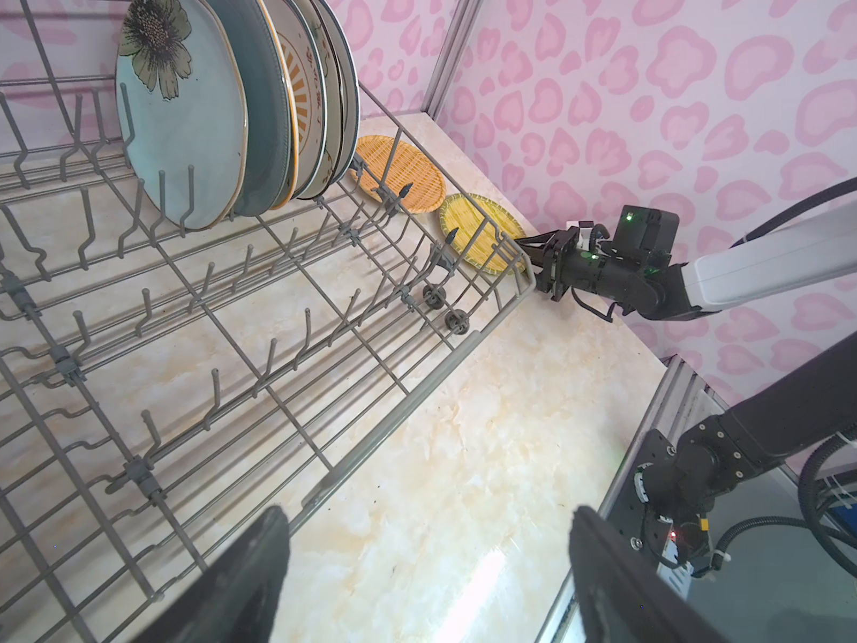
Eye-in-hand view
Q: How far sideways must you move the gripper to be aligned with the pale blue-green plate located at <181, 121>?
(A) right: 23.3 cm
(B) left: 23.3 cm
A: B
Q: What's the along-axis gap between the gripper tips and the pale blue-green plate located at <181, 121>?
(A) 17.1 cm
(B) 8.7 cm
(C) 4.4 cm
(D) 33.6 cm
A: D
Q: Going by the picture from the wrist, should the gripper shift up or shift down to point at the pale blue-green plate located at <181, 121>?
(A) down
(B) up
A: B
